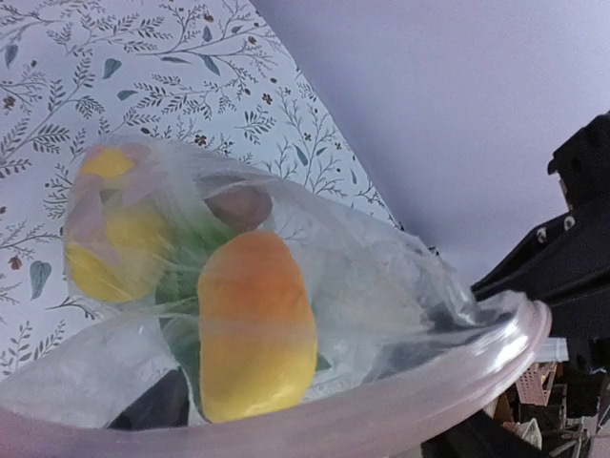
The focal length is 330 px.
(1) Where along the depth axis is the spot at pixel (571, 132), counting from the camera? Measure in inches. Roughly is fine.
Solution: 14 inches
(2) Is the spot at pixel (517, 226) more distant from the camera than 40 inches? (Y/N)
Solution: N
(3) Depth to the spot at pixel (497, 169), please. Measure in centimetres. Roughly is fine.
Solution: 46 centimetres
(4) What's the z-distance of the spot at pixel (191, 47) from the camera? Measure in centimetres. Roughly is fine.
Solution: 35 centimetres
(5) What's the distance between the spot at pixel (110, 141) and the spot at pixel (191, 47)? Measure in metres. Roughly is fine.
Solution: 0.17 metres
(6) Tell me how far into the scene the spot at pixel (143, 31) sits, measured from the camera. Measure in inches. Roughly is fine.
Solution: 12 inches
